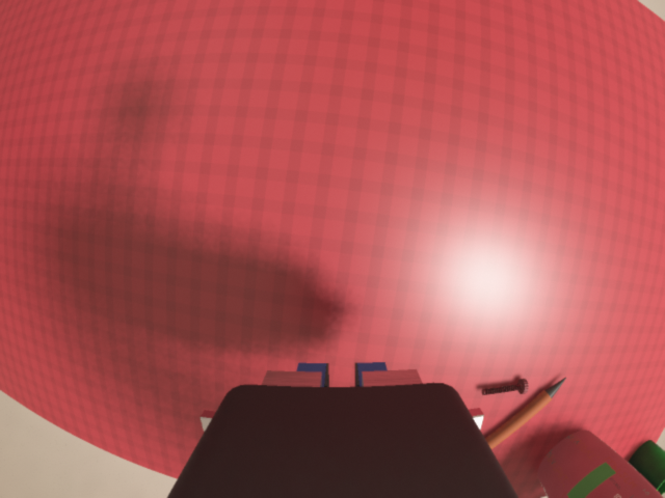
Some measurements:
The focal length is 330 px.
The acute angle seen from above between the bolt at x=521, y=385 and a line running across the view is 0°.
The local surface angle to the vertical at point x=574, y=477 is 4°.
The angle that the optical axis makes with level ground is 82°.
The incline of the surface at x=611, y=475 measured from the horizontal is 88°.
